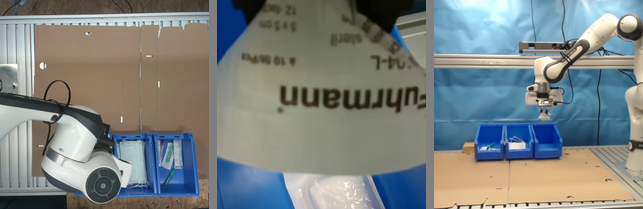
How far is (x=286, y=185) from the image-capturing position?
0.295 metres

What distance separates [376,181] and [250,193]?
0.105 m

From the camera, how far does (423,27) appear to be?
445mm

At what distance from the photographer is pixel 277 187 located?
0.981 ft

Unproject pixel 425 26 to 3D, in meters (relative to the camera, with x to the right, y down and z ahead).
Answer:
(0.127, -0.096, 0.446)

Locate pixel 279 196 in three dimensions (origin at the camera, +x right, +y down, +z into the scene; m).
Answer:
(-0.035, 0.076, 0.295)

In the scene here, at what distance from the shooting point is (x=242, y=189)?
0.296m

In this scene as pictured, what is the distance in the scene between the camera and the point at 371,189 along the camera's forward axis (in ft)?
0.951

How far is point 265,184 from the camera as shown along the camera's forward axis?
0.300 meters

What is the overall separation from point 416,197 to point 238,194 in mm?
141

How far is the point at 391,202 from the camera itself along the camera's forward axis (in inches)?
11.29

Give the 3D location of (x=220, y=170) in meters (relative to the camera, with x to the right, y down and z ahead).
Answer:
(-0.086, 0.056, 0.301)

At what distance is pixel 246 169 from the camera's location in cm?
30.4

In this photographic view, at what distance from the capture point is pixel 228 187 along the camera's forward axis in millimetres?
295

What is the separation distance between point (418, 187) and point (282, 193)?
114 mm

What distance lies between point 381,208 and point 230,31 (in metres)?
0.193
